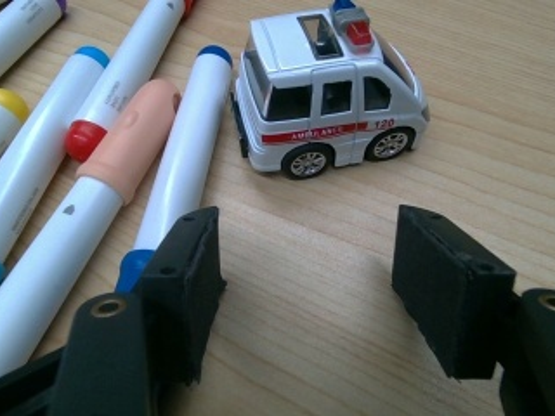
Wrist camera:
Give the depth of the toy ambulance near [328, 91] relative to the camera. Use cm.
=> about 10.5 cm
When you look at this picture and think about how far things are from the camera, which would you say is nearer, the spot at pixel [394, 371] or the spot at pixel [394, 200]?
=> the spot at pixel [394, 371]
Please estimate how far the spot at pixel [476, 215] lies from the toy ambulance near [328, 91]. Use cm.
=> about 6.2 cm
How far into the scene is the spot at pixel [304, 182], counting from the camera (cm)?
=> about 12.6 cm
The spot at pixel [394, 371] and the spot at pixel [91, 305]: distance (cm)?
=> about 7.4 cm
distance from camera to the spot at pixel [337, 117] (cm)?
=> about 11.0 cm
